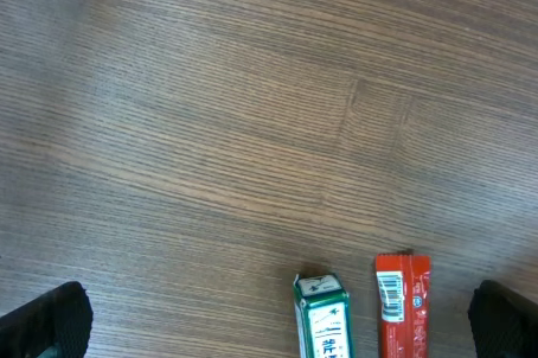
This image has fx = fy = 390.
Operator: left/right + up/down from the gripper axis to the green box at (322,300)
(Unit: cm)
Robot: The alignment correction needed for the green box at (322,300) in the gripper's own frame is 2.4 centimetres to the right and 9.5 centimetres down.
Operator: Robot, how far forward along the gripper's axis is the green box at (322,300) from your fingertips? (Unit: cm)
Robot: Depth-wise, along the approach, the green box at (322,300) lies in front of the fingers by 9.5 centimetres.
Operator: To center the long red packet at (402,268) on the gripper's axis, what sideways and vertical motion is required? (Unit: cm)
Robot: Aligning the claw with the long red packet at (402,268) in the end effector's frame takes 7.7 centimetres to the right and 9.5 centimetres down.
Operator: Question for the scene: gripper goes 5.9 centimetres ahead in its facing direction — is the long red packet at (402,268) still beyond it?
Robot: yes
